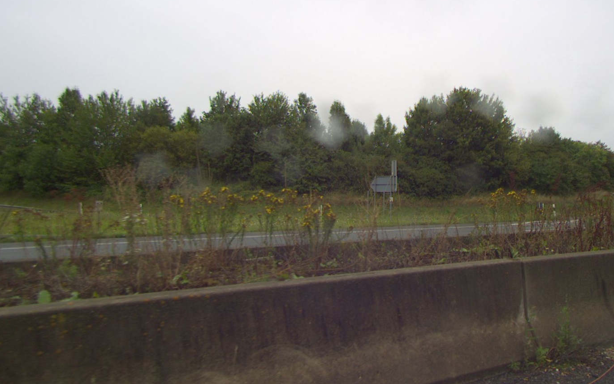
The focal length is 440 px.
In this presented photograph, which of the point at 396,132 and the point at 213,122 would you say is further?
the point at 396,132

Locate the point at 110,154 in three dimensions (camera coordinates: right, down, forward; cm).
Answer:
(-2009, -375, 4715)

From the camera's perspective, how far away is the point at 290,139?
1824 inches

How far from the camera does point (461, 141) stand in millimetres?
44091

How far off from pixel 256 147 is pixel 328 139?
8490 millimetres

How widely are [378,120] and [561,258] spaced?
164ft

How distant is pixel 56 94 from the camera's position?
5385cm

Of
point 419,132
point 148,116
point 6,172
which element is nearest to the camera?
point 419,132

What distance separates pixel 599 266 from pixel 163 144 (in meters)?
49.3

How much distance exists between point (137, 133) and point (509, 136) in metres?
40.3

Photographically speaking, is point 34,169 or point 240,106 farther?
point 240,106

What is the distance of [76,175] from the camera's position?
1850 inches

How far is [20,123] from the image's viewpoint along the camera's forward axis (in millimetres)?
51994

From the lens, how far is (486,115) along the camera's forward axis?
1735 inches

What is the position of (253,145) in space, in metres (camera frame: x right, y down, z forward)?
(-5.56, -4.77, 47.04)

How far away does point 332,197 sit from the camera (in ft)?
142

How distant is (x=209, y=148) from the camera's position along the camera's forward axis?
46.9 meters

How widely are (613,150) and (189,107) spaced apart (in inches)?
2068

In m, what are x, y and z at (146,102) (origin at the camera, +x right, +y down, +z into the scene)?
(-19.84, -10.71, 56.35)

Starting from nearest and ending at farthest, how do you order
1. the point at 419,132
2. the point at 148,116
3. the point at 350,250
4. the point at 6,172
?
1. the point at 350,250
2. the point at 419,132
3. the point at 6,172
4. the point at 148,116

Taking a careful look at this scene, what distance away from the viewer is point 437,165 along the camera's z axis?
1746 inches

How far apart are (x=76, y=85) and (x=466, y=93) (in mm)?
45056

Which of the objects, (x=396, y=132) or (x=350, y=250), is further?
(x=396, y=132)
